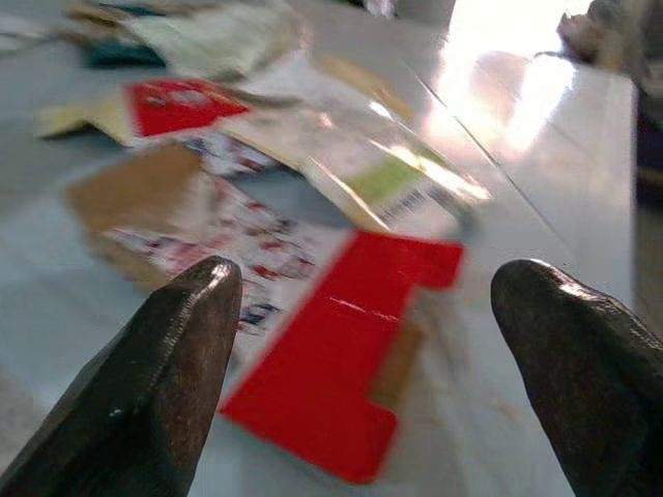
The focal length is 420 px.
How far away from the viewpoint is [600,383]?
0.07 meters

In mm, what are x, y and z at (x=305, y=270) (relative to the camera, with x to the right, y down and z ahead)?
(-11, 12, 183)

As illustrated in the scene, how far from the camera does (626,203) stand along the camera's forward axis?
0.29m

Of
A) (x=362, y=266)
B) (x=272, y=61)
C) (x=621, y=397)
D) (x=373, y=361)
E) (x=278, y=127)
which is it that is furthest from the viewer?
(x=272, y=61)

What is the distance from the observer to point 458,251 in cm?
18.3

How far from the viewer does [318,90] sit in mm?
326

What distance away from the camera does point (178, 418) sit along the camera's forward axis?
0.06 meters

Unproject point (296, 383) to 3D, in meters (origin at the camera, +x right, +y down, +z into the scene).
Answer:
(-0.011, 0.045, 0.134)

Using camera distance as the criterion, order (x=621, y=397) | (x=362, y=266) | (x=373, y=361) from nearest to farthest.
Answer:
(x=621, y=397), (x=373, y=361), (x=362, y=266)

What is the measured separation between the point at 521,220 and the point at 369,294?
0.14m

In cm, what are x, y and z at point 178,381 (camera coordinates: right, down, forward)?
(-2.4, 2.1, 6.4)

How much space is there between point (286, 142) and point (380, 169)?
2.15 inches

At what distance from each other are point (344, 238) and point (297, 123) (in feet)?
0.32

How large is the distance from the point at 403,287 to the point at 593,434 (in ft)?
0.33

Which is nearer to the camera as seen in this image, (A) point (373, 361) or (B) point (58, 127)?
(A) point (373, 361)

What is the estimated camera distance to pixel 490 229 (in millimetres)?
235

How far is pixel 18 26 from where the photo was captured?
39.1 cm

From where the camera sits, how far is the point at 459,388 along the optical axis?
0.15 meters

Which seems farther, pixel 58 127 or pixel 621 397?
pixel 58 127

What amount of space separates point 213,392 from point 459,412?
0.306ft

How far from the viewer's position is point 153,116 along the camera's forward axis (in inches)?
9.99

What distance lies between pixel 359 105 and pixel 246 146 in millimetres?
104

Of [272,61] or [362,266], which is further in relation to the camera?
[272,61]
